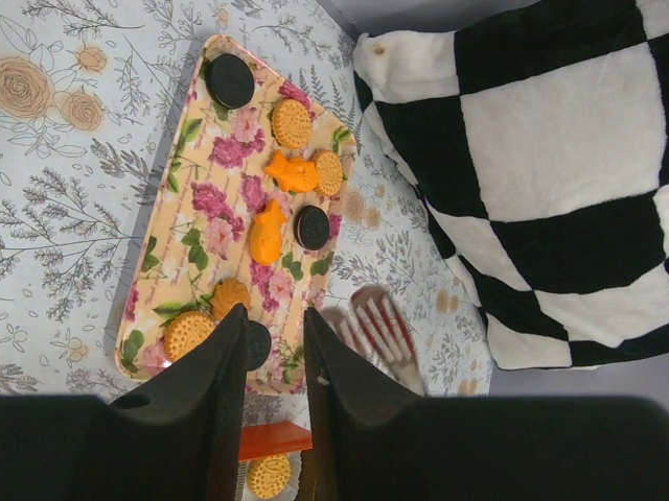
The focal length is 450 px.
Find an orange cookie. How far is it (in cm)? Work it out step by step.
Location: (292, 122)
Edges: (291, 99), (291, 148)
Span in pixels = 148 - 99 = 49 px
True span: about 4.8 cm
Depth = focal length * true span / span in pixels = 450 * 4.8 / 49 = 44.1 cm
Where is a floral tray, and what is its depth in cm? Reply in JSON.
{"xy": [217, 190], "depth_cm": 39.9}
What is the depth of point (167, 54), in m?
0.364
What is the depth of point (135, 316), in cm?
35.3
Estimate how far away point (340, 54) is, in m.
0.509
